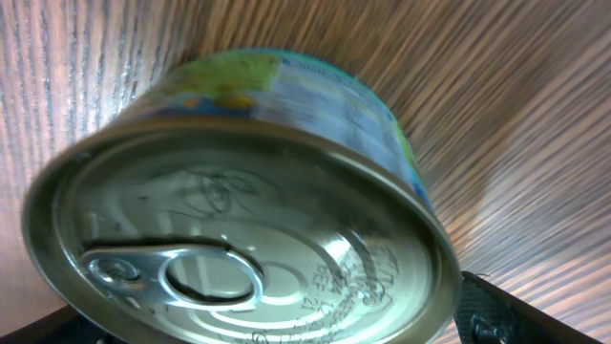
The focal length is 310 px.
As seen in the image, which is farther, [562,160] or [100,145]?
[562,160]

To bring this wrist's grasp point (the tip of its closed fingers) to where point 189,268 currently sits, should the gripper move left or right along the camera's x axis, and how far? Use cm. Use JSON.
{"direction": "left", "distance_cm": 2.2}

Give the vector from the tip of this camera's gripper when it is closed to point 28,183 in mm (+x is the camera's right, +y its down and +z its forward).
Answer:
(-86, -31, 2)

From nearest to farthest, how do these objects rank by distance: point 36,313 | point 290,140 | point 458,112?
point 290,140
point 458,112
point 36,313

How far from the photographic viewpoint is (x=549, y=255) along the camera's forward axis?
0.092m

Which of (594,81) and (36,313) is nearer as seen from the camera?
(594,81)

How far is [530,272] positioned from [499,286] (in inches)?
0.41

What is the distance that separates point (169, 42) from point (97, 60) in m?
0.019

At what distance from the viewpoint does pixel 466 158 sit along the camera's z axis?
0.075 m

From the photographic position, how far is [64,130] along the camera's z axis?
0.269ft

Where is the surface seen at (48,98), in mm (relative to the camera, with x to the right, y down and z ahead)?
(-64, -18, 77)

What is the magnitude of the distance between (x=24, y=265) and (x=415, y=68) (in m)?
0.165

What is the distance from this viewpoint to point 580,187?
76 mm

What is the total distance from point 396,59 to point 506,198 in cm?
4.9

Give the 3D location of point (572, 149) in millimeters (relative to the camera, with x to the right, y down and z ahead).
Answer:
(62, -5, 70)

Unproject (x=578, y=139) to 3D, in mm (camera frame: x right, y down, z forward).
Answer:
(62, -7, 69)

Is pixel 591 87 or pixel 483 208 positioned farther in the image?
pixel 483 208

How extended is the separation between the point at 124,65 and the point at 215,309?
0.058m

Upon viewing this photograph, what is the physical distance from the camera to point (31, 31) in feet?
0.218

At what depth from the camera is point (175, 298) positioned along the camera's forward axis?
6.6 centimetres

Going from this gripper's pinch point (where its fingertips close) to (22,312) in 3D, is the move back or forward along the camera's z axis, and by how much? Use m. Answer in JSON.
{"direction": "forward", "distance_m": 0.062}

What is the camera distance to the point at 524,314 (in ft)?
0.214

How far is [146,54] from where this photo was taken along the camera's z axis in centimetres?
6.7

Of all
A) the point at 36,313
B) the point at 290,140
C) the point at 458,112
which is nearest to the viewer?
the point at 290,140

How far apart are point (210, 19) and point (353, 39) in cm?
2.9

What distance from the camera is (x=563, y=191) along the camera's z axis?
3.06 inches

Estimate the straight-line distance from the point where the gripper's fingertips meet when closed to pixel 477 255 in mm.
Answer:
55
